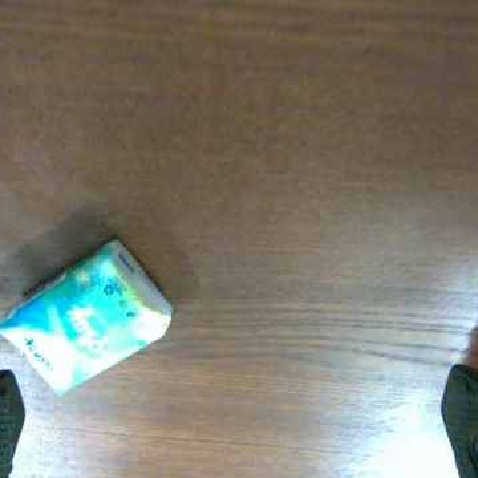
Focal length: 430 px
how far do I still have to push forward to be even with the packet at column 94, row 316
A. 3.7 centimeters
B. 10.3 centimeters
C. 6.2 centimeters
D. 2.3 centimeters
B. 10.3 centimeters
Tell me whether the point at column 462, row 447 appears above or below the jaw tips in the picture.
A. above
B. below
B. below
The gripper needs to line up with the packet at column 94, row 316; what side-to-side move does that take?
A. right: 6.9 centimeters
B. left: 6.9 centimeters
B. left: 6.9 centimeters
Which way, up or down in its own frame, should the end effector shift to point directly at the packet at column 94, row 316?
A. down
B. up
A. down
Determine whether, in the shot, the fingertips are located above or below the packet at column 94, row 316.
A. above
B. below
B. below
